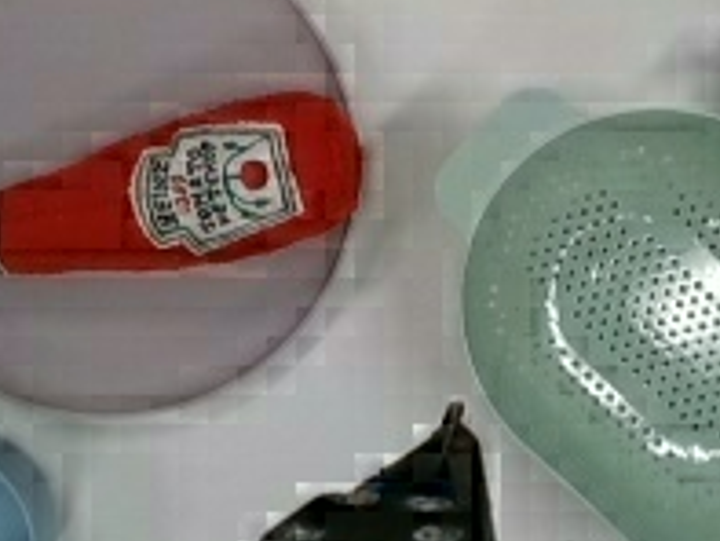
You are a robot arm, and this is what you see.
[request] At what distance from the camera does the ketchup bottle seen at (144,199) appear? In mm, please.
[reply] about 517 mm
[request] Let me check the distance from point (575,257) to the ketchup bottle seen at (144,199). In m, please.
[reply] about 0.199 m
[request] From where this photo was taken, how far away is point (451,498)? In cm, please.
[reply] about 13.3 cm
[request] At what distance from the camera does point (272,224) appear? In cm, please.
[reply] about 51.9 cm
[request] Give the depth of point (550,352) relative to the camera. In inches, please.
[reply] about 20.4 in
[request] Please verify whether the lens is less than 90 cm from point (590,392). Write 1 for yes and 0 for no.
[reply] 1
